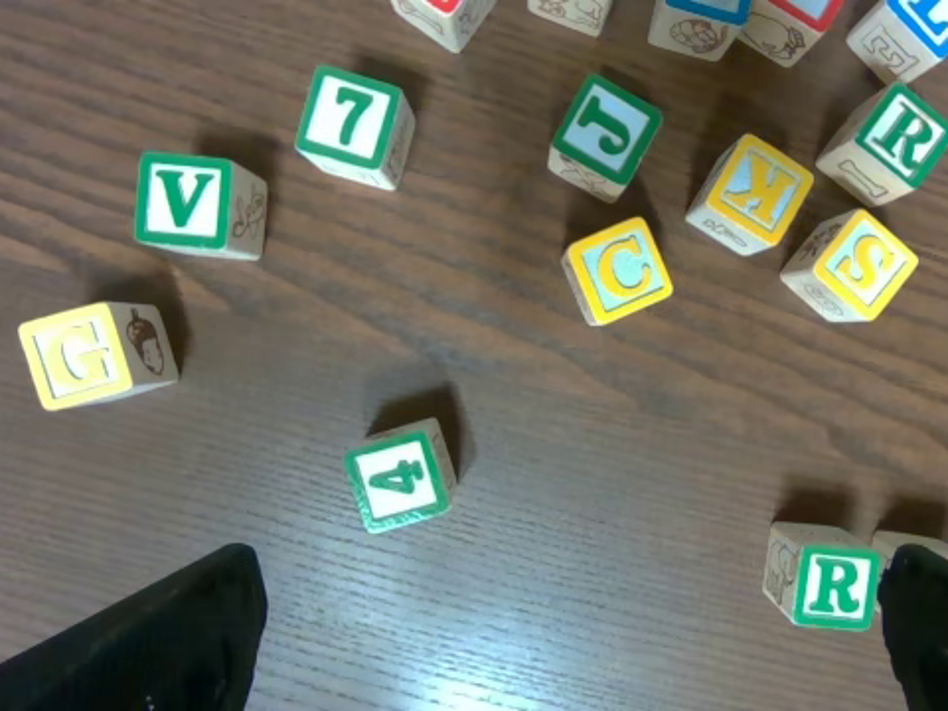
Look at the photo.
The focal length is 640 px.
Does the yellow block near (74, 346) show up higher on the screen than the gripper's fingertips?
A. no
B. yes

B

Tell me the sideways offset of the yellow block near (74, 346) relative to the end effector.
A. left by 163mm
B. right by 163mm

A

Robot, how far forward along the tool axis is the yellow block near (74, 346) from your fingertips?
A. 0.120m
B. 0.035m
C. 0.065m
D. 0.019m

A

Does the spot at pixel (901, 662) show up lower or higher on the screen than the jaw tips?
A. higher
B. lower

B

